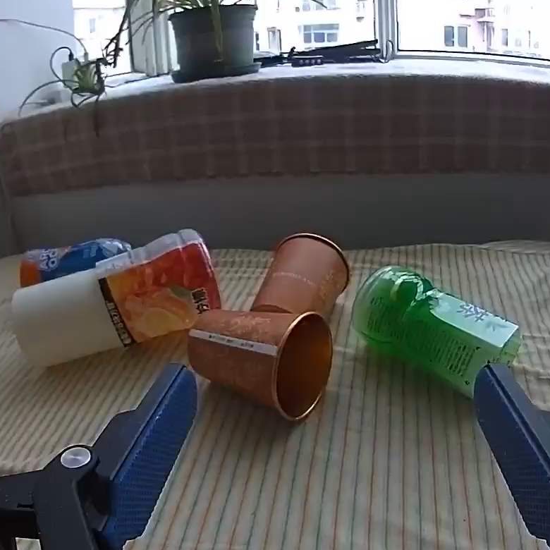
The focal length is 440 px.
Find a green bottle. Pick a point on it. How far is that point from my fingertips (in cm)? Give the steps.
Where the fingertips would meet: pixel (340, 372), depth ~ 12.9 cm
Green bottle: pixel (436, 333), depth ~ 27.9 cm
Forward = object depth - fingertip depth = 27.9 - 12.9 = 15.0 cm
Right of the fingertips ~ 6.5 cm
Down from the fingertips ~ 1.7 cm
Total distance = sqrt(forward**2 + right**2 + down**2) = sqrt(15.0**2 + 6.5**2 + 1.7**2) = 16.4 cm
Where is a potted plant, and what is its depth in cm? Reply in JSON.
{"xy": [214, 30], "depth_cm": 57.2}
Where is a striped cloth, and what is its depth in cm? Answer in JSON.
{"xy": [379, 524], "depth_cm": 20.3}
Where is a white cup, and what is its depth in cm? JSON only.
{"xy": [62, 319], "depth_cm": 29.7}
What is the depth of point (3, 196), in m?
0.59
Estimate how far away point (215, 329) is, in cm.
28.0
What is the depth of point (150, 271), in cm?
32.3
